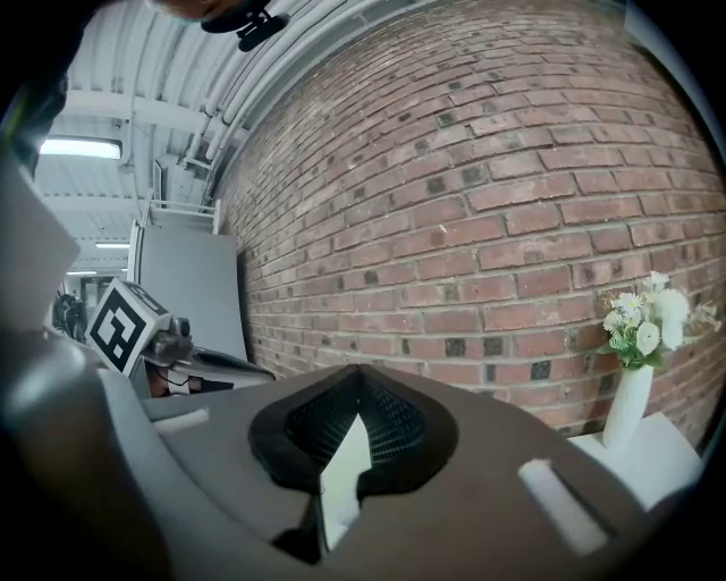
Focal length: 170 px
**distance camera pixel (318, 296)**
The camera is 21.6 inches from pixel (318, 296).

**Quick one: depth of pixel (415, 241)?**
The depth is 14.5 inches.

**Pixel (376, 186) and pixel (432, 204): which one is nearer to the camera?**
That would be pixel (432, 204).

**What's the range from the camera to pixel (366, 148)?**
I'd say 16.8 inches.

